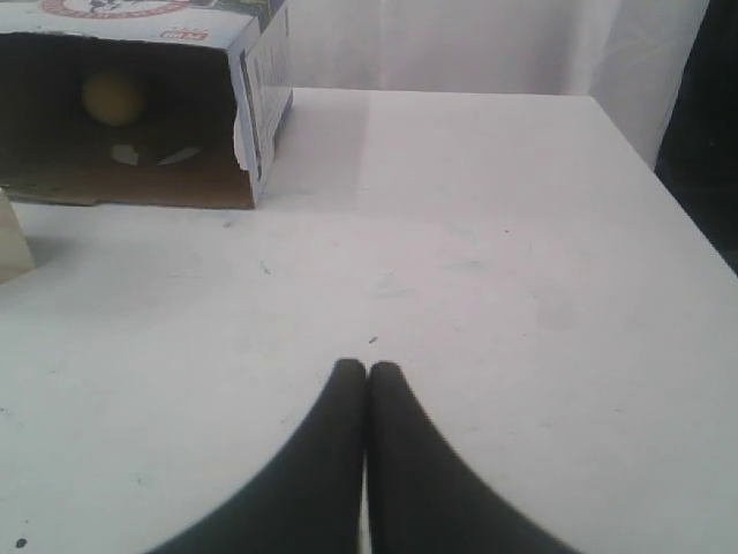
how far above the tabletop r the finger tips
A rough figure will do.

6 in

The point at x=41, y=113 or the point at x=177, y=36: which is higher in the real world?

the point at x=177, y=36

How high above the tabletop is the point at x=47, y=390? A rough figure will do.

0 in

